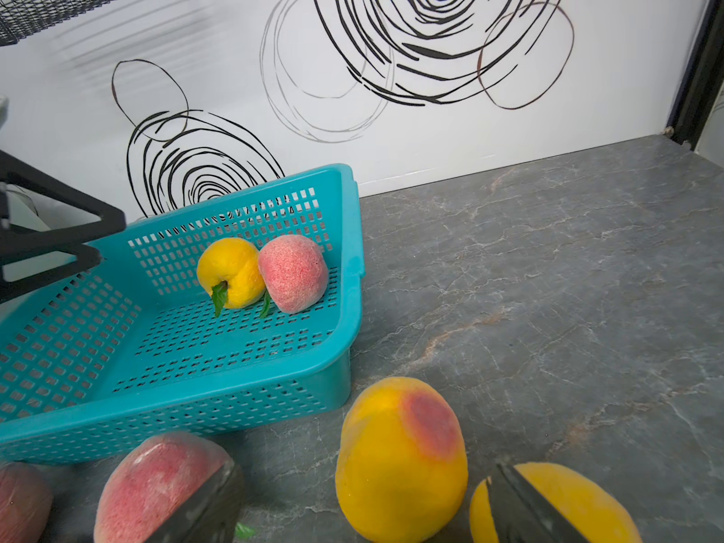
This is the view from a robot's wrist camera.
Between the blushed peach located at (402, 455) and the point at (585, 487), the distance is 7.8 centimeters.
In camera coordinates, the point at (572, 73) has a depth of 42.1 centimeters.
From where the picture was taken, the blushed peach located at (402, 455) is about 14.7 centimeters away.
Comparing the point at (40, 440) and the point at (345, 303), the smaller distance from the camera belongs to the point at (345, 303).
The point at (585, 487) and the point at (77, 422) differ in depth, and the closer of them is the point at (585, 487).
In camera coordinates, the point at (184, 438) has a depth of 20.0 centimeters.
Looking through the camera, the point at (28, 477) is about 23.6 centimeters away.
